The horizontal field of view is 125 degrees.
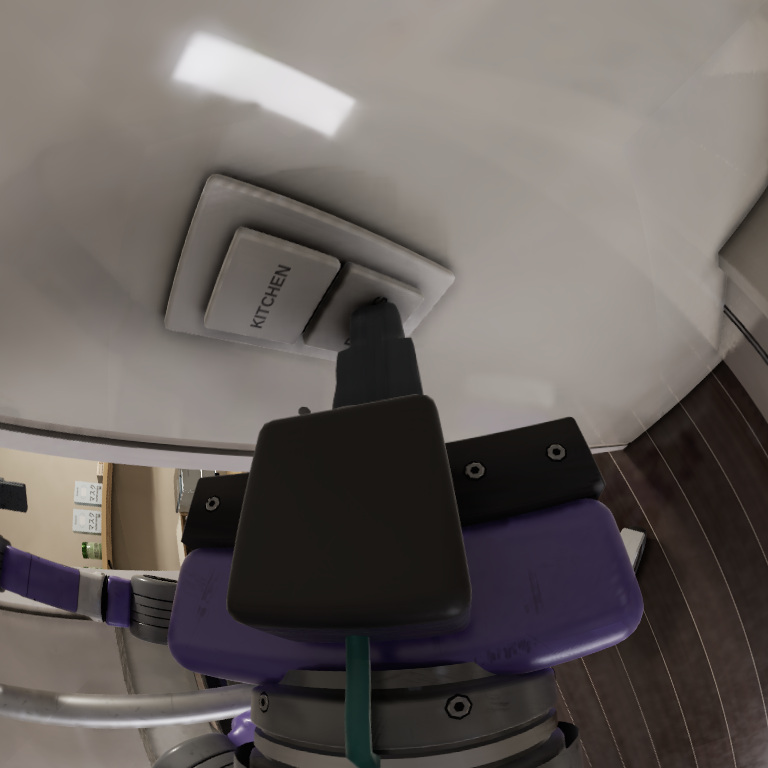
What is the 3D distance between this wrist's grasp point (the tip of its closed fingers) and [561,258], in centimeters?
12.6

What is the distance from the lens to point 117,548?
1.201 meters

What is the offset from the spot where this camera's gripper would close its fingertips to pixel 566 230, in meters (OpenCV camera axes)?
(0.106, -0.064, 0.012)

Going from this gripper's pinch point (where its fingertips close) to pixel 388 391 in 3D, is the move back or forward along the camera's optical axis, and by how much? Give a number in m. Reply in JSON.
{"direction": "back", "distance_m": 0.052}

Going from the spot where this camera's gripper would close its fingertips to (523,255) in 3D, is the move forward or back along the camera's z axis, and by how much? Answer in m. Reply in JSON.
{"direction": "forward", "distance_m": 0.019}

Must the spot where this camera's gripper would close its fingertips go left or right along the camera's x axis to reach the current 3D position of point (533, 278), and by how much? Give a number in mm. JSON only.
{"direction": "right", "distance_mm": 92}

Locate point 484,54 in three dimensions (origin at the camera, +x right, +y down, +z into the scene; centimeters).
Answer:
(3.7, -12.2, 8.5)

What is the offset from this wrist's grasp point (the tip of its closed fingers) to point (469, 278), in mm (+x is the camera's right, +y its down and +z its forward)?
(47, -32, 21)

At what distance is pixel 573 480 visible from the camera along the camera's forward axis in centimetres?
6.0

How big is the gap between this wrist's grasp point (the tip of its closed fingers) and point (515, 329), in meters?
0.118

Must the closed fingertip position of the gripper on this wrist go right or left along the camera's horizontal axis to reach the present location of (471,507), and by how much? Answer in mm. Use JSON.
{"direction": "right", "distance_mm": 18}

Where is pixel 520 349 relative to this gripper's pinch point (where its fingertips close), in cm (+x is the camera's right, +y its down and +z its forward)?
(10.5, -0.2, 9.4)

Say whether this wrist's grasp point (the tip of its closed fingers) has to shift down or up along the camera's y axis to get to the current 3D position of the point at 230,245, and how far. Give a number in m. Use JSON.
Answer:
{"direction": "up", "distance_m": 0.025}

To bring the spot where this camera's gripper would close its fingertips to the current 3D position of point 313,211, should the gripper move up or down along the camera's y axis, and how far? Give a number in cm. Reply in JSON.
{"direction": "up", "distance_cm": 3.9}

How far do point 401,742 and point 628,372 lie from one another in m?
0.497

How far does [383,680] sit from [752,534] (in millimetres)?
1291

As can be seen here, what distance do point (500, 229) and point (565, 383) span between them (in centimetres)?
23.5

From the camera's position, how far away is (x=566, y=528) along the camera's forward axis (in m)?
0.053

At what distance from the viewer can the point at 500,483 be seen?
64 millimetres

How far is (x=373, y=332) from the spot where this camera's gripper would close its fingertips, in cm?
2.6
